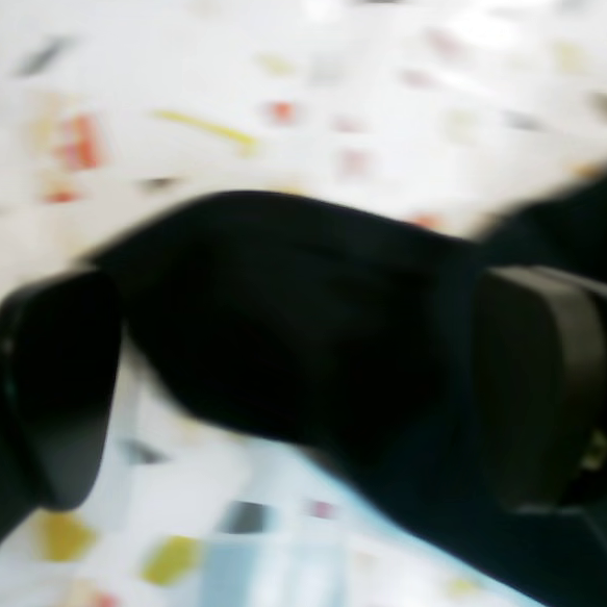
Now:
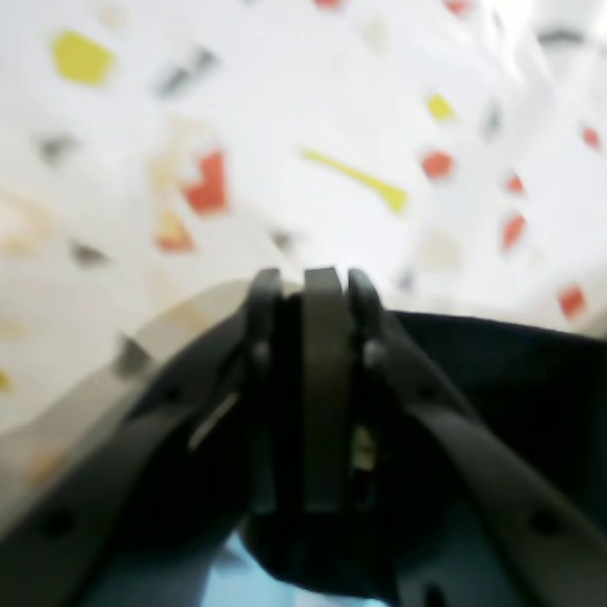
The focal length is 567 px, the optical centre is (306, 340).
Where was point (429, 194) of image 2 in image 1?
[276, 138]
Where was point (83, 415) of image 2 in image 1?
hidden
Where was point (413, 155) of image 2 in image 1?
[257, 107]
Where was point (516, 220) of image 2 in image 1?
[360, 153]
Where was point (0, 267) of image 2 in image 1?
out of view
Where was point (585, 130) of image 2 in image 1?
[413, 74]
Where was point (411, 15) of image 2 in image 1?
out of view
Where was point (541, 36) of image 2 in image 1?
out of view
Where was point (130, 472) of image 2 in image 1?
on the gripper
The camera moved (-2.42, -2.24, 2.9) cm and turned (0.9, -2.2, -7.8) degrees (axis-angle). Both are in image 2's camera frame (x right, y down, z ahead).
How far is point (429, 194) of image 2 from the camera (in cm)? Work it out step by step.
Match in image 1: (276, 138)
Lens distortion: small
With the camera's turn undone = (276, 138) rotated by (-0.9, 2.2, 7.8) degrees = (325, 147)
Shift in x = 325 − 429 = -104 px
Pixels from centre = 325 − 306 = 19 px
Depth = (focal length × move right − pixels from centre × move ahead) / shift = (567 × (-2.42) − 19 × 2.9) / (-104) = (-1372.14 − 55.1) / (-104) = -1427.24 / (-104) = 13.7 cm
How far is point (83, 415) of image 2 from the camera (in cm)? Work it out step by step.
Match in image 1: hidden, so can't triangulate
Depth by eye ≈ 10.4 cm
